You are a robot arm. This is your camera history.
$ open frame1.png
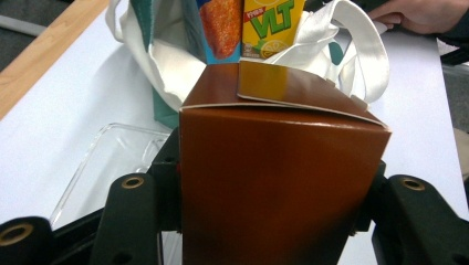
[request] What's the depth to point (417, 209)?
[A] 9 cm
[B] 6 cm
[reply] B
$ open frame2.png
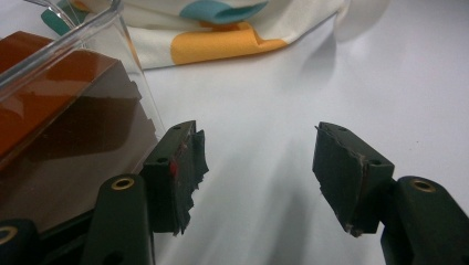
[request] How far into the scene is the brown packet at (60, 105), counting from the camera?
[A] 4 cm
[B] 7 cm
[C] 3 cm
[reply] B
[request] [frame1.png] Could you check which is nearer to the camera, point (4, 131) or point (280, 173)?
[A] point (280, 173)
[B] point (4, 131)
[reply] A
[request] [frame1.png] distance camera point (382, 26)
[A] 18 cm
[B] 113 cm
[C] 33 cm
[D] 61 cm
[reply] C
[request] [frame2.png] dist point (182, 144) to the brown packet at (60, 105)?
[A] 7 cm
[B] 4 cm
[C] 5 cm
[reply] B
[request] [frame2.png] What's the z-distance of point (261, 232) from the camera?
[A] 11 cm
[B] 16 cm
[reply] A
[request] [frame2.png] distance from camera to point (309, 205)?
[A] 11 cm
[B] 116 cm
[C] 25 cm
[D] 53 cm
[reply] A
